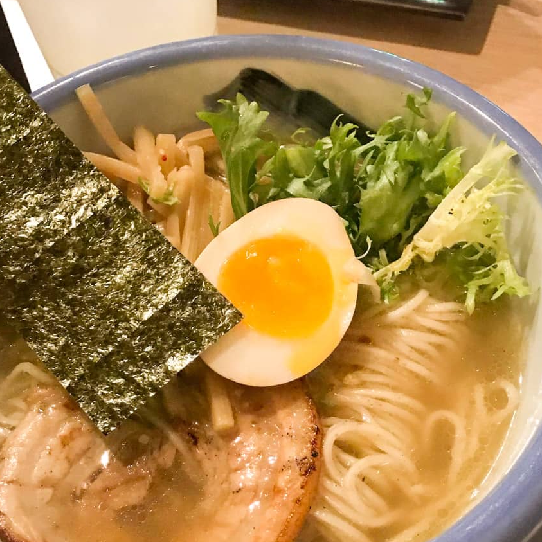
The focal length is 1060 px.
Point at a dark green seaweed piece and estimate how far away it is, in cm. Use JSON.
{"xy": [54, 247], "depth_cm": 28.1}
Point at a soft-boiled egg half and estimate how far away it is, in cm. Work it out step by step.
Location: (283, 290)
Endpoints: (254, 385), (308, 200)
Size in the image = √((308 - 254)² + (385 - 200)²) = 193 px
Actual size ≈ 5.2 cm
Depth = focal length · actual size / size in the image = 1060 · 5.2 / 193 = 28.6 cm
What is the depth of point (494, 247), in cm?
27.5
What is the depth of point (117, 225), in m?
0.283
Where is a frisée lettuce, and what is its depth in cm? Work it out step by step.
Location: (383, 191)
Endpoints: (198, 114), (528, 287)
Size in the image = √((528 - 198)² + (287 - 114)²) = 373 px
Actual size ≈ 10.2 cm
Depth = focal length · actual size / size in the image = 1060 · 10.2 / 373 = 29.0 cm
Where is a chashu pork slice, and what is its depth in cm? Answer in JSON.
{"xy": [157, 495], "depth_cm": 27.0}
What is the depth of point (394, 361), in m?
0.288
